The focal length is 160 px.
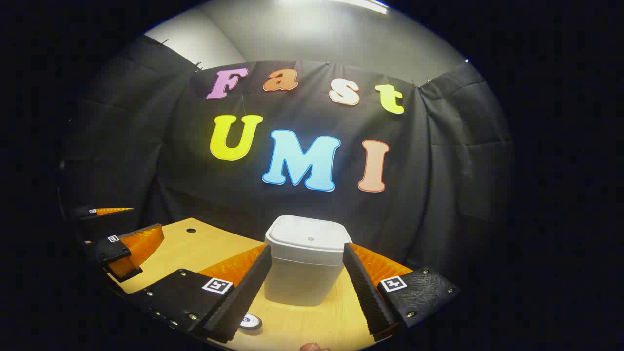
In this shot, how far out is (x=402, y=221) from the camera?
74.5 cm

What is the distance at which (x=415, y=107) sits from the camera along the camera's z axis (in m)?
0.77

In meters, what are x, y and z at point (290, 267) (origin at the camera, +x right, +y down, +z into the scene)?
(-0.037, 0.208, 0.270)

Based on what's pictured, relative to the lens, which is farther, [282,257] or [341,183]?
[341,183]

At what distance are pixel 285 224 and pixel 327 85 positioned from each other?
89.4 centimetres

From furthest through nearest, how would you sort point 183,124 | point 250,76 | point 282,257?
point 250,76
point 183,124
point 282,257

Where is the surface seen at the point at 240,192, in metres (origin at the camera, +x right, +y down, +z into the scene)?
(-0.342, 0.078, 0.723)

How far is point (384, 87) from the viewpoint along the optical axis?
78.1 centimetres

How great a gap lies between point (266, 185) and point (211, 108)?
2.104ft

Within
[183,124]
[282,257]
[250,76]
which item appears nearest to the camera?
[282,257]

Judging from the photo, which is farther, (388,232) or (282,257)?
(388,232)

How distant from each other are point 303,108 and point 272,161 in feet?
1.21

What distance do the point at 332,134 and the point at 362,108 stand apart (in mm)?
280

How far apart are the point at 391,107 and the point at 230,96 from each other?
1002 mm

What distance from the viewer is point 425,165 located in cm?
73.7

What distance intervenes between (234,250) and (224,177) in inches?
16.34

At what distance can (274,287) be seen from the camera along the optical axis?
0.905 feet

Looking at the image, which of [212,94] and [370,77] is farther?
[370,77]

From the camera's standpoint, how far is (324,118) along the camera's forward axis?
0.76 metres

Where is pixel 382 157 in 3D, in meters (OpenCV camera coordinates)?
(0.404, -0.135, 0.763)

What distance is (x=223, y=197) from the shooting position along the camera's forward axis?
71.8cm

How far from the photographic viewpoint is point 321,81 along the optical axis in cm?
77.9

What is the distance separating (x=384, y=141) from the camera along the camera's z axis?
771mm
